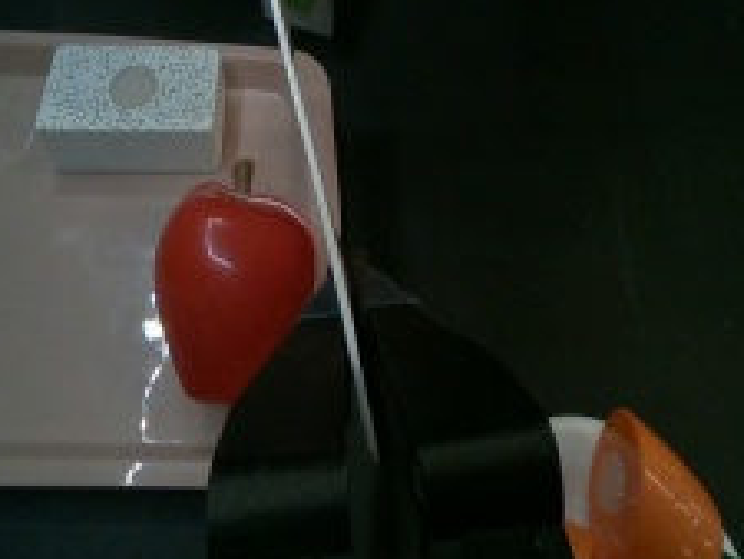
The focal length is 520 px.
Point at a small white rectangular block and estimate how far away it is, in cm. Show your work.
Position in the image: (104, 110)
Edges: (41, 105), (223, 110)
Span in the image = √((223 - 41)² + (110 - 105)²) = 182 px
Physical span ≈ 7.6 cm
Depth = focal length · physical span / span in the image = 520 · 7.6 / 182 = 21.7 cm
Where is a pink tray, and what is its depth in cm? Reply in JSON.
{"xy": [51, 358], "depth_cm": 20.1}
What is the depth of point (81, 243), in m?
0.220
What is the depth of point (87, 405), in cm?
19.5
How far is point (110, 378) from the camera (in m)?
0.200
